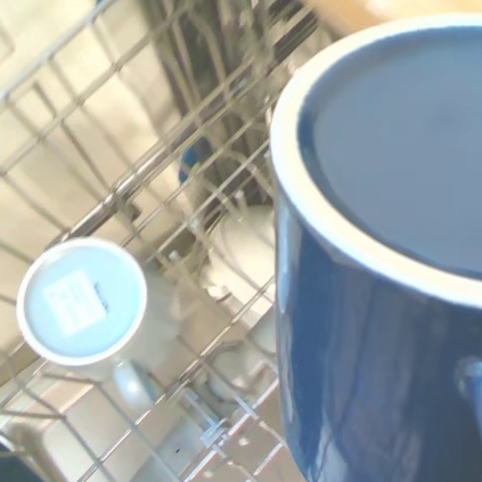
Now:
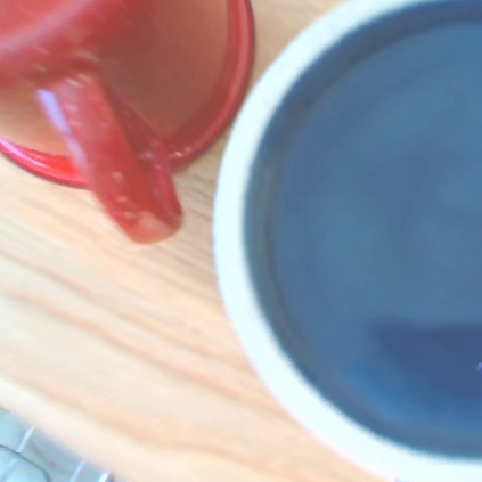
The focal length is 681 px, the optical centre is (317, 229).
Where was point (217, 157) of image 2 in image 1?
out of view
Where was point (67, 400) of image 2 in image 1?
out of view
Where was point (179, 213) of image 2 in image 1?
out of view
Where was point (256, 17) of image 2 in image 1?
out of view
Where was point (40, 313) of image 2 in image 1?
out of view
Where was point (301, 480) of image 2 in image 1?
out of view
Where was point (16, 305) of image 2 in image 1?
out of view
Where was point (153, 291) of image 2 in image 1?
out of view
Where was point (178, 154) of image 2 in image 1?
out of view
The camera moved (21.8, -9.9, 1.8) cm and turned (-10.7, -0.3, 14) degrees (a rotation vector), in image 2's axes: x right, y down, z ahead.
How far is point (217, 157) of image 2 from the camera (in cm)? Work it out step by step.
In image 1: out of view, so can't triangulate
Depth by eye ≈ 20.5 cm
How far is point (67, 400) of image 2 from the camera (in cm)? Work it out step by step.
In image 1: out of view, so can't triangulate
Depth by eye ≈ 19.9 cm
